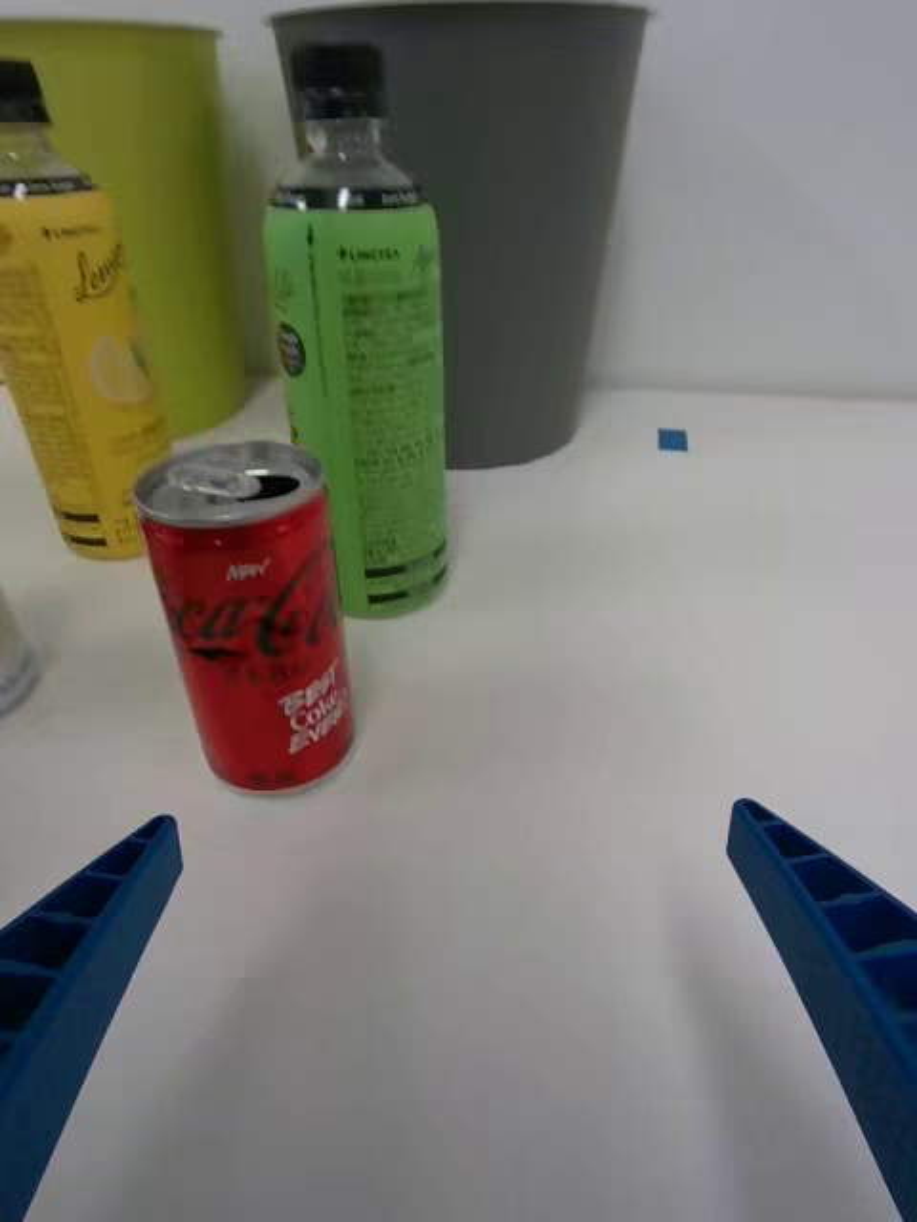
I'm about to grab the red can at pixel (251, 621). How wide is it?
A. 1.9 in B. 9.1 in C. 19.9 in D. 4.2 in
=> A. 1.9 in
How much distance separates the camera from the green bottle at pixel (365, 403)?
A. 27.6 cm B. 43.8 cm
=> A. 27.6 cm
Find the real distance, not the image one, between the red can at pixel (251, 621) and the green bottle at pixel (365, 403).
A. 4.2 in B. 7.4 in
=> A. 4.2 in
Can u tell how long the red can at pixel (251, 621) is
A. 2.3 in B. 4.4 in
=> B. 4.4 in
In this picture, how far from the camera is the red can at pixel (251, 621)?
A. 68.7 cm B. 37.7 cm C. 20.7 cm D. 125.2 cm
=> C. 20.7 cm
